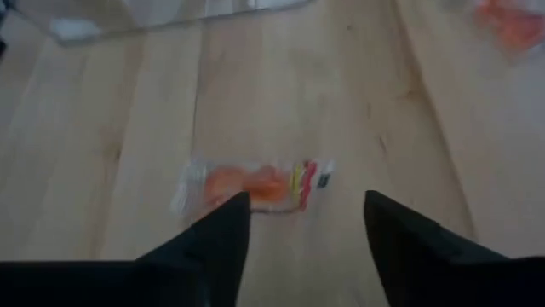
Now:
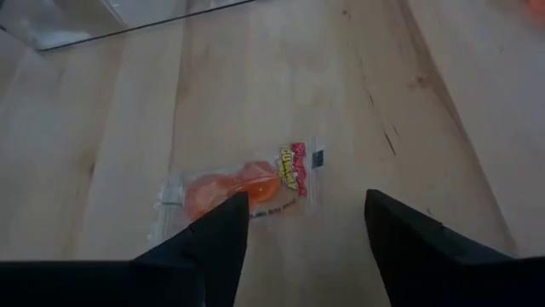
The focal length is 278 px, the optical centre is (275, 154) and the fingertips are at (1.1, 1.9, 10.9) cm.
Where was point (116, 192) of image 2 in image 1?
[141, 176]
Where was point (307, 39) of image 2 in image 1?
[315, 50]
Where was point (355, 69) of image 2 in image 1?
[355, 81]
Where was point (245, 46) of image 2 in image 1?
[259, 53]
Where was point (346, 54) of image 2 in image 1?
[348, 66]
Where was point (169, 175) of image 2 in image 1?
[189, 163]
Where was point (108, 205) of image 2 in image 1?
[134, 188]
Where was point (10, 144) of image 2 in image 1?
[35, 129]
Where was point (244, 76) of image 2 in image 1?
[257, 81]
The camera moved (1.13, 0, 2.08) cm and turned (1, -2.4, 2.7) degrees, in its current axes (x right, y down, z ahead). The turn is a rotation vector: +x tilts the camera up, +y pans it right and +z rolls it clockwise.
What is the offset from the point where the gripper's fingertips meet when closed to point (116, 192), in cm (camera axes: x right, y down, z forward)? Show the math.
Same point in image 1: (141, 176)
Lens distortion: small
With the camera's turn undone = (141, 176) rotated by (-1, 2.4, -2.7) degrees = (156, 186)
Disparity in x = 156 − 116 = 40 px
Pixels from centre = 156 − 275 = -119 px
Depth = (focal length × move right − pixels from centre × move ahead) / disparity = (278 × 1.13 − (-119) × 2.08) / 40 = (314.14 − (-247.52)) / 40 = 561.66 / 40 = 14.0 cm
Right of the camera = (x − centre x) × depth / focal length = (116 − 275) × 14.0 / 278 = -8.0 cm
Down from the camera = (y − centre y) × depth / focal length = (192 − 154) × 14.0 / 278 = 1.9 cm
Offset = (right, down, depth) − fingertips = (-8.0, 1.9, 14.0) − (1.1, 1.9, 10.9) = (-9.1, 0.0, 3.1) cm
Between the fingers? no
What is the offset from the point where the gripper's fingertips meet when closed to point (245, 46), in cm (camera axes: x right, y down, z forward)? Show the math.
Same point in image 1: (259, 53)
Lens distortion: small
With the camera's turn undone = (259, 53) rotated by (-1, 2.4, -2.7) degrees = (266, 59)
Disparity in x = 266 − 245 = 21 px
Pixels from centre = 266 − 275 = -9 px
Depth = (focal length × move right − pixels from centre × move ahead) / disparity = (278 × 1.13 − (-9) × 2.08) / 21 = (314.14 − (-18.72)) / 21 = 332.86 / 21 = 15.9 cm
Right of the camera = (x − centre x) × depth / focal length = (245 − 275) × 15.9 / 278 = -1.7 cm
Down from the camera = (y − centre y) × depth / focal length = (46 − 154) × 15.9 / 278 = -6.2 cm
Offset = (right, down, depth) − fingertips = (-1.7, -6.2, 15.9) − (1.1, 1.9, 10.9) = (-2.8, -8.1, 5.0) cm
Between the fingers? no
